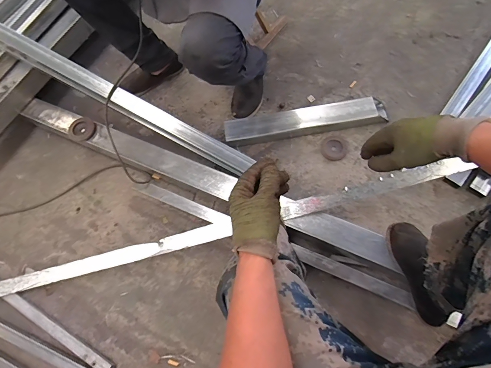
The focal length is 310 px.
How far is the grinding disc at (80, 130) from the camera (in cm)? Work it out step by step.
Edges: (67, 130), (96, 130)
Physical span ≈ 10.0 cm
Apparent span = 96 − 67 = 29 px
Distance from the camera = focal length × physical span ÷ apparent span = 310 × 10.0 ÷ 29 = 106.9 cm
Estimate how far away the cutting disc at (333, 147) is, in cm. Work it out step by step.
Edges: (320, 148), (347, 148)
Physical span ≈ 9.2 cm
Apparent span = 347 − 320 = 27 px
Distance from the camera = focal length × physical span ÷ apparent span = 310 × 9.2 ÷ 27 = 105.6 cm
